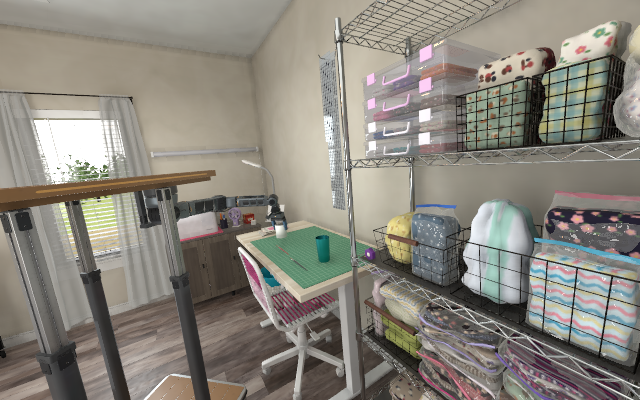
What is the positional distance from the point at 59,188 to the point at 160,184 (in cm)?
32.2

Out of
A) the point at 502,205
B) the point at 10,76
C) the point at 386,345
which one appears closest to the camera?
the point at 502,205

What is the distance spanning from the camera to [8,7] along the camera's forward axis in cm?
181.9

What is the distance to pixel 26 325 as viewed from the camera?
87.74 inches

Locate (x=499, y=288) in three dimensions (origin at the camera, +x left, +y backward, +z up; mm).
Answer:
(-453, -613, -224)

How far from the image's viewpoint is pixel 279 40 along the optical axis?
2320mm

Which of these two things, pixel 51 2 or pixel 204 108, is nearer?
pixel 51 2

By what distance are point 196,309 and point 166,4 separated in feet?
9.05

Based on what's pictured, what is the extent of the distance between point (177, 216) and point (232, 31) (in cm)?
209.5

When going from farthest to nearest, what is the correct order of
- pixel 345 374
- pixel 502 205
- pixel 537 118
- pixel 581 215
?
1. pixel 345 374
2. pixel 502 205
3. pixel 537 118
4. pixel 581 215

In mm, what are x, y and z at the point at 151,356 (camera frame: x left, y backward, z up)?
(1333, -1919, -1238)

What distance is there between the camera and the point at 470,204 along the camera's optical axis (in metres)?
1.05

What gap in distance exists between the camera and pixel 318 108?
193.8 centimetres

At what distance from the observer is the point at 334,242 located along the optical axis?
1.69 m

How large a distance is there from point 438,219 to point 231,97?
294.4 centimetres

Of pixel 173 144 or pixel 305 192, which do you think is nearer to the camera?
pixel 305 192

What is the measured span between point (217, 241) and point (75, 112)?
176.4cm

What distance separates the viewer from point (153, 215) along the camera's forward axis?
1212mm

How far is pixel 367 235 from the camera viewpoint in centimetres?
167.4

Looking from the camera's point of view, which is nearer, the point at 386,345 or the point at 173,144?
the point at 386,345

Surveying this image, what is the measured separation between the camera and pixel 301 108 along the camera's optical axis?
2.17m

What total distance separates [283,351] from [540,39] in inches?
87.39

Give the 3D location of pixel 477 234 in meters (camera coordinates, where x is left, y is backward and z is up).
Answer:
(-0.436, -0.672, -0.096)
